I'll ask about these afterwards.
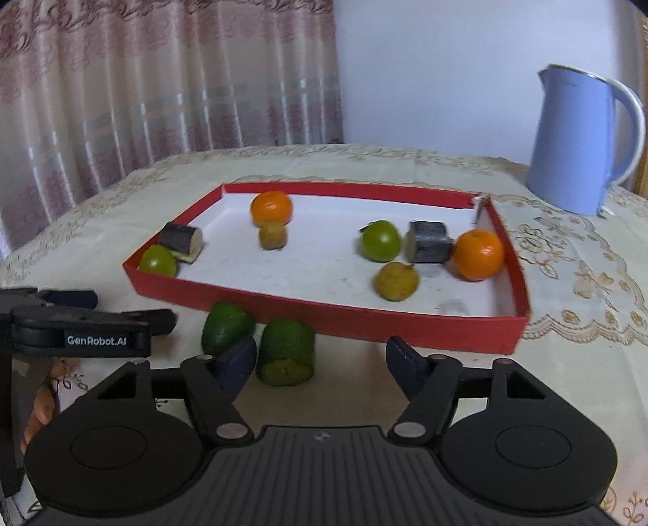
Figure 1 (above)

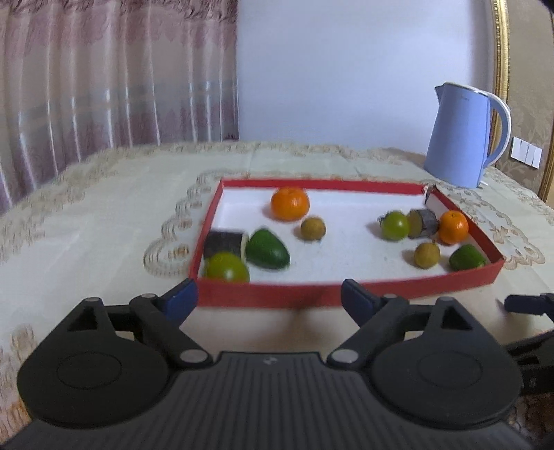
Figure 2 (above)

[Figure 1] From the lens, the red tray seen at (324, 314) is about 18 centimetres away.
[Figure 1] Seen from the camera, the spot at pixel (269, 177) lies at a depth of 48 centimetres.
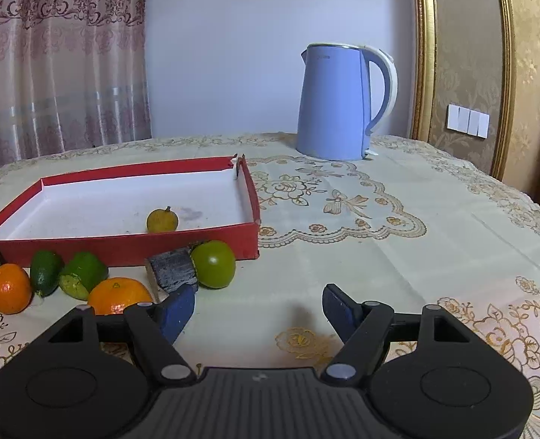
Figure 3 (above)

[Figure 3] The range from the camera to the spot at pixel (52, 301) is 17 centimetres.
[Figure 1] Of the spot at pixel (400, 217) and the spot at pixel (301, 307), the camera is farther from the spot at pixel (400, 217).
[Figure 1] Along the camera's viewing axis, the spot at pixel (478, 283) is 23 centimetres out.
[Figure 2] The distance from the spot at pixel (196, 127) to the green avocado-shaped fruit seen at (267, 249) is 110 centimetres.
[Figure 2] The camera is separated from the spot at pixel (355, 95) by 104 centimetres.
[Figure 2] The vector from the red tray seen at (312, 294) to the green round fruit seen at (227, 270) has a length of 7 centimetres.
